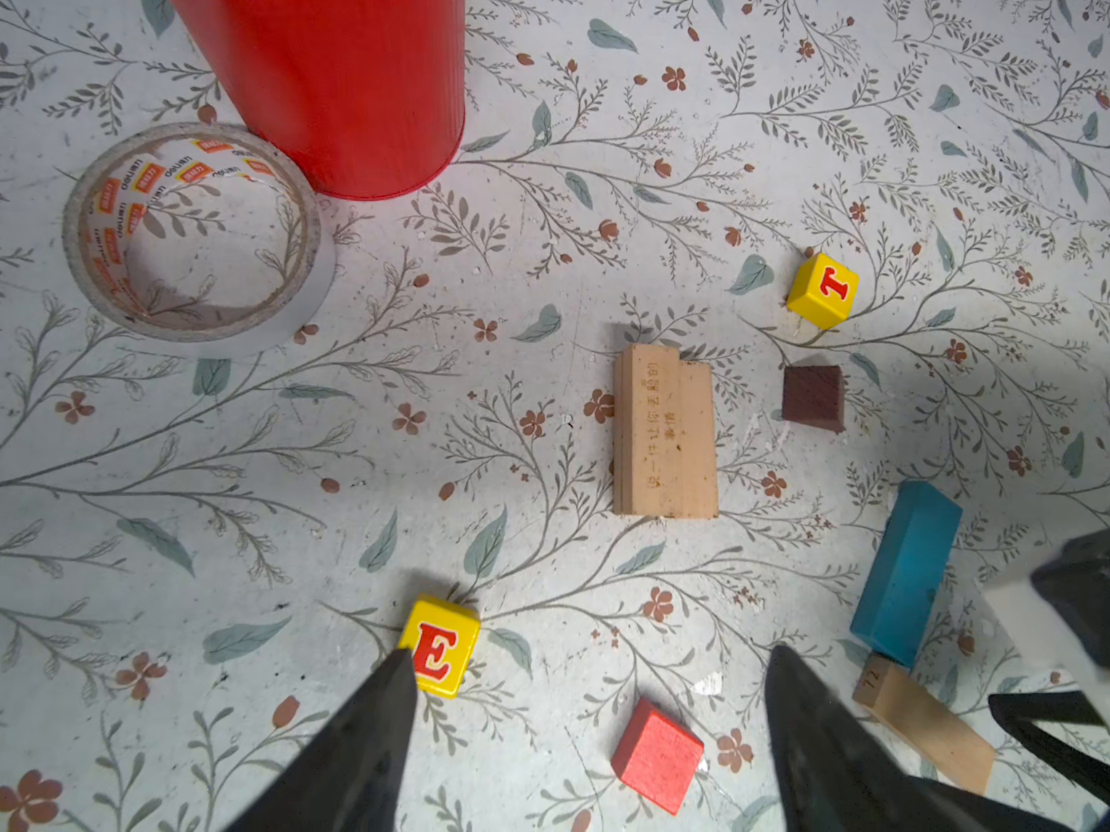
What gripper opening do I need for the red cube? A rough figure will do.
approx. 3 cm

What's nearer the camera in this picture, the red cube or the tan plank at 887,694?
the red cube

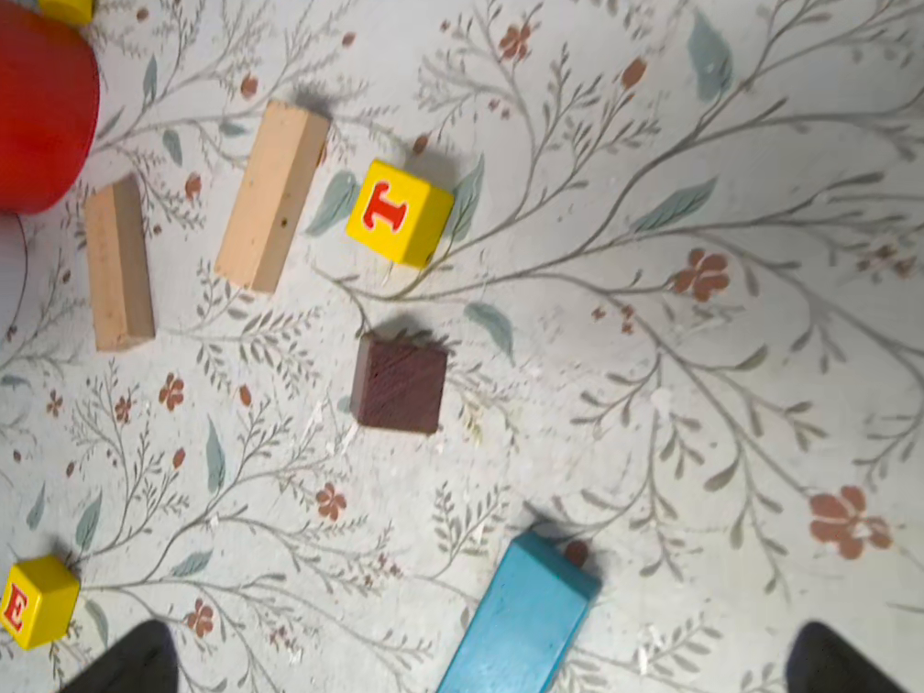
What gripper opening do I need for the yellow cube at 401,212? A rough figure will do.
approx. 3 cm

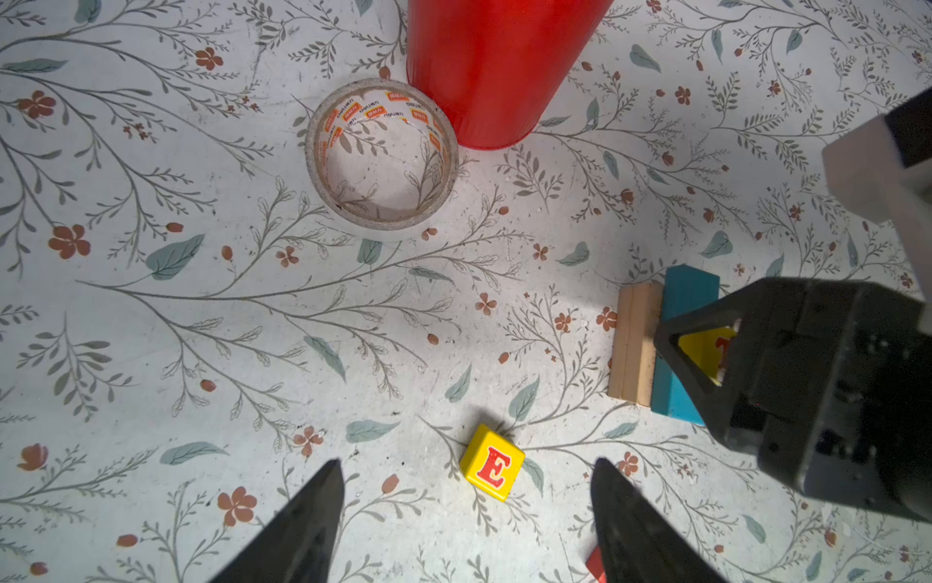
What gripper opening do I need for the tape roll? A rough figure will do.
approx. 9 cm

